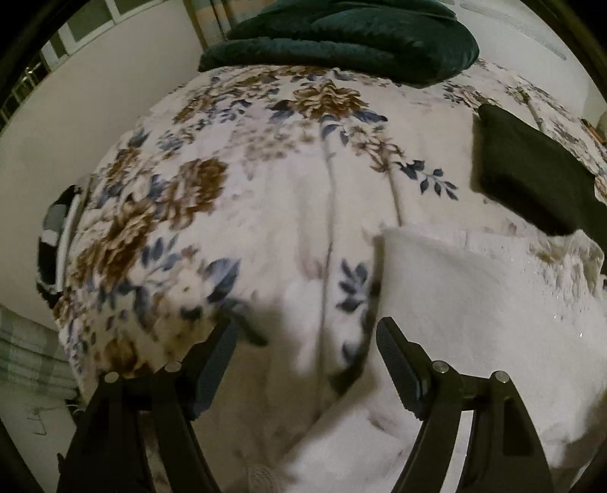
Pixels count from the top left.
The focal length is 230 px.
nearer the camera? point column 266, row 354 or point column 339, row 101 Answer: point column 266, row 354
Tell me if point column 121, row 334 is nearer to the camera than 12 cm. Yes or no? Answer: no
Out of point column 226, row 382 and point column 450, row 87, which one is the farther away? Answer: point column 450, row 87
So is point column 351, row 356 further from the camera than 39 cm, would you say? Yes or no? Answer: no
